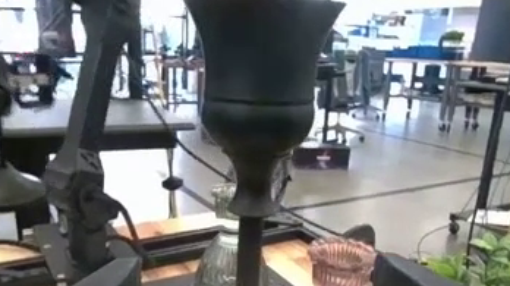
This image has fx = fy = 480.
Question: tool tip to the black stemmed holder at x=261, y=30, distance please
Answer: about 5.3 cm

